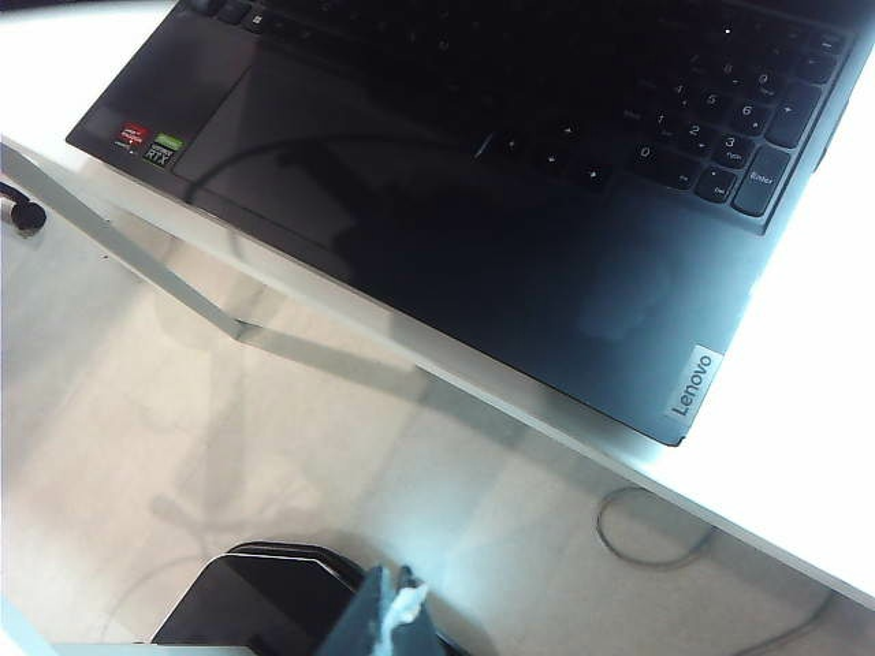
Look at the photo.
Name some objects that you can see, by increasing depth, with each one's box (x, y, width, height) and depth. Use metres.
1. black laptop: [68, 0, 807, 446]; 0.278 m
2. gray cable: [596, 487, 242, 169]; 0.902 m

